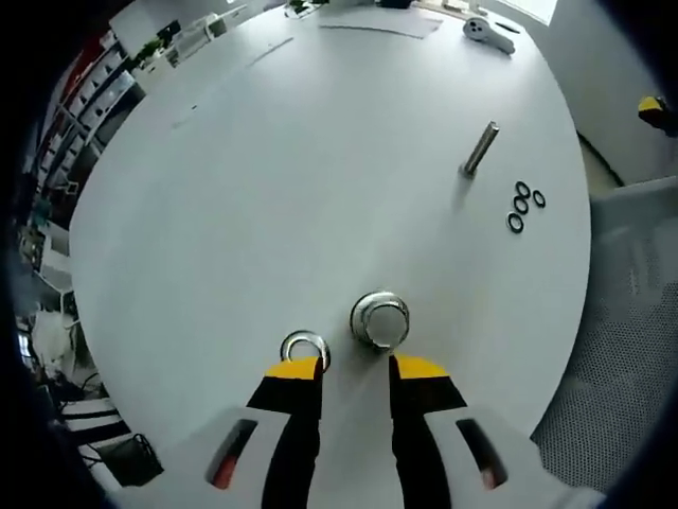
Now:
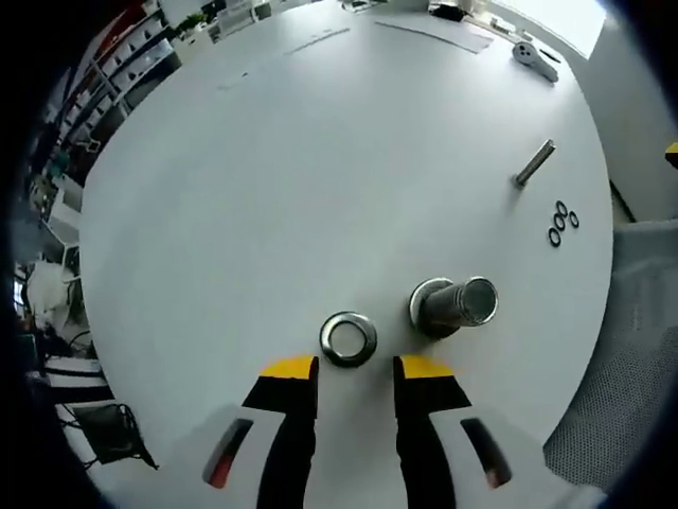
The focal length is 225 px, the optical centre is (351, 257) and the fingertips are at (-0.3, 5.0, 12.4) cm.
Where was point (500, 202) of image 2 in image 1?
[451, 194]
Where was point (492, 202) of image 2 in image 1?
[443, 195]
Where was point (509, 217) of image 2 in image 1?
[461, 210]
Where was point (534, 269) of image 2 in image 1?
[496, 260]
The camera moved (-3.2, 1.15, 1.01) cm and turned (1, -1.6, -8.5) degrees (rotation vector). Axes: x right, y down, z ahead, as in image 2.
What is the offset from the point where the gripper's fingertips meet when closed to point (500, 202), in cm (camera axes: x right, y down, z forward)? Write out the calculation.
Same point in image 1: (451, 194)
Lens distortion: too large to triangulate
Estimated depth: about 15.6 cm
Right of the camera: about 12.6 cm
Down from the camera: about -4.7 cm
From the fingertips = (right, down, depth) - fingertips = (12.6, -4.7, 15.6) - (-0.3, 5.0, 12.4) = (12.9, -9.7, 3.2) cm
Would closing now pinch that exact spot? no
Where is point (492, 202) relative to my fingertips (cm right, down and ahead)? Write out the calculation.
Same point in image 1: (443, 195)
Lens distortion: too large to triangulate
Estimated depth: about 15.7 cm
Right of the camera: about 11.7 cm
Down from the camera: about -4.6 cm
From the fingertips = (right, down, depth) - fingertips = (11.7, -4.6, 15.7) - (-0.3, 5.0, 12.4) = (12.0, -9.6, 3.3) cm
Would closing now pinch that exact spot? no
